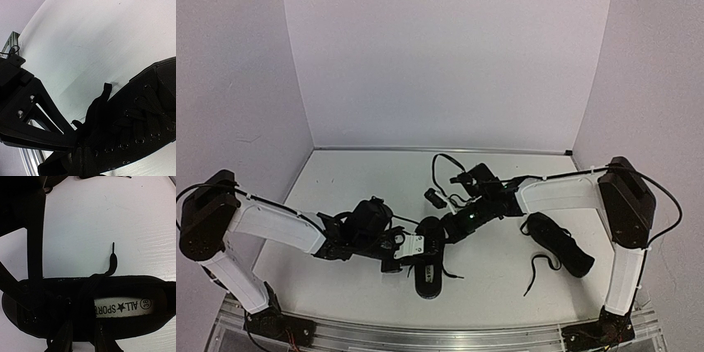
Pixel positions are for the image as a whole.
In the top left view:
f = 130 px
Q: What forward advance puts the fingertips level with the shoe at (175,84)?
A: 29 mm.
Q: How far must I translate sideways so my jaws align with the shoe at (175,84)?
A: Right: 85 mm.
